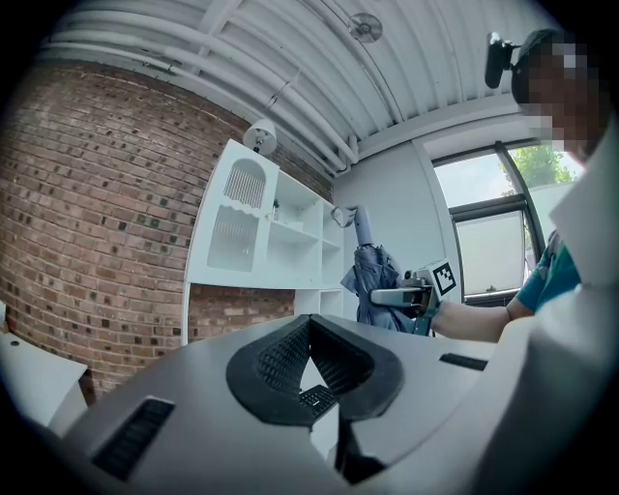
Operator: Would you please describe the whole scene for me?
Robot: A wide-angle view from a gripper shows a room with a brick wall on the left, a white cabinet with shelves in the middle and windows on the right. A person whose face is blurred stands at the right, using a hand-held gripper near a folded grey-blue umbrella. White pipes run along the ceiling above.
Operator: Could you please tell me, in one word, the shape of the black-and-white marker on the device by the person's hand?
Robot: Square
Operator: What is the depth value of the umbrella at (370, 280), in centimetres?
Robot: 24.7 centimetres from the camera.
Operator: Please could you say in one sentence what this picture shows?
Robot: A person at the right uses a hand-held gripper by a folded umbrella in a room with a white cabinet and a brick wall.
